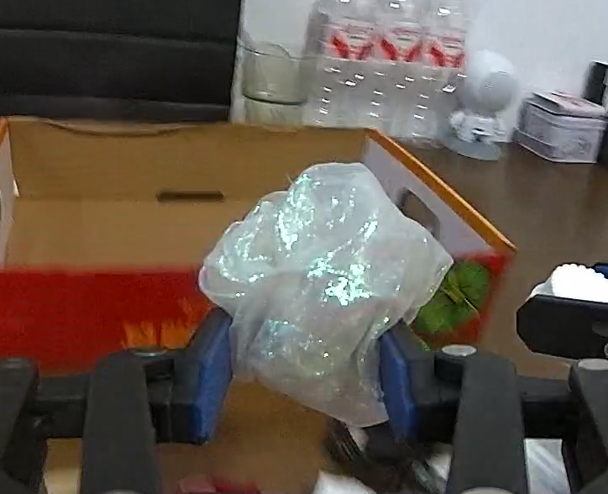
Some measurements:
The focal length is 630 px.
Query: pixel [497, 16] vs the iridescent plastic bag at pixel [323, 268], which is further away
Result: pixel [497, 16]
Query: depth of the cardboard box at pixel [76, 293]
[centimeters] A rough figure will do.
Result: 28
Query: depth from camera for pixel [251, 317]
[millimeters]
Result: 137
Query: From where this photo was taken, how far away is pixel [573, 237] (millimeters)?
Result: 595
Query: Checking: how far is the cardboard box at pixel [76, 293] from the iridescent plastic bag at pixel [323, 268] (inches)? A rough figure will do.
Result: 7
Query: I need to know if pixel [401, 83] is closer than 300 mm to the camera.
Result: No
